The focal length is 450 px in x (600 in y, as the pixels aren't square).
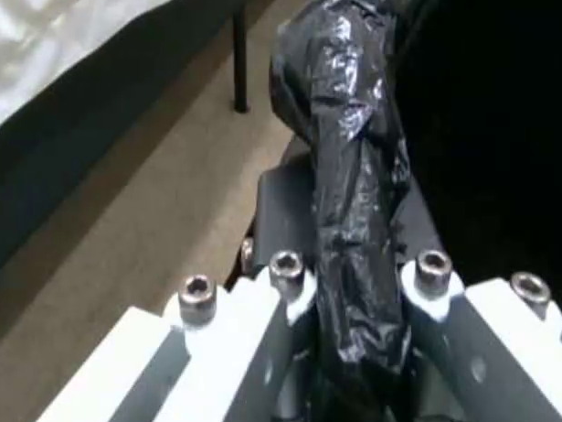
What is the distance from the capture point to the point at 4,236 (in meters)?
0.366

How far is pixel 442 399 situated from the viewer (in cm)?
8.9

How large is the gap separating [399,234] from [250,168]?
0.691 m

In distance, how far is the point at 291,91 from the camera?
0.121 meters

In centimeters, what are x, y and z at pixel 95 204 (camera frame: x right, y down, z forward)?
(-29.4, -0.9, 71.2)

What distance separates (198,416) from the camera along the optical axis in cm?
6.7

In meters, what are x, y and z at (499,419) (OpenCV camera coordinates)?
(0.036, 0.025, 0.074)

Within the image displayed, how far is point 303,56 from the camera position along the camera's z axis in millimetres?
117

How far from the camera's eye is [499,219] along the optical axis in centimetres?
22.6

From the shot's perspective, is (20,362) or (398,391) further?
(20,362)

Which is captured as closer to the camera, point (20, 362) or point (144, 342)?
point (144, 342)

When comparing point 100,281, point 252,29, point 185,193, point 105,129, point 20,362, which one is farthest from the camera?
point 252,29

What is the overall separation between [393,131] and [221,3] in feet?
1.933

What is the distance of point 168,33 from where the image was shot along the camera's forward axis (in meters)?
0.521

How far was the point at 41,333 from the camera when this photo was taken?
577mm

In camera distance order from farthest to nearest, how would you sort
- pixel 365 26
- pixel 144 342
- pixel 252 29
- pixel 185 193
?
1. pixel 252 29
2. pixel 185 193
3. pixel 365 26
4. pixel 144 342

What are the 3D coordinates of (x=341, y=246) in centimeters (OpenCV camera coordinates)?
(1.2, 0.5, 8.9)

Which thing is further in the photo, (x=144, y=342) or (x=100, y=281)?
(x=100, y=281)

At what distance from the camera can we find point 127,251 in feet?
2.175

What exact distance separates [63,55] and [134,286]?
34.7 centimetres

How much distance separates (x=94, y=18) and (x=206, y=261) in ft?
1.192

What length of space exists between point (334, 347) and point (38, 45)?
0.301 m
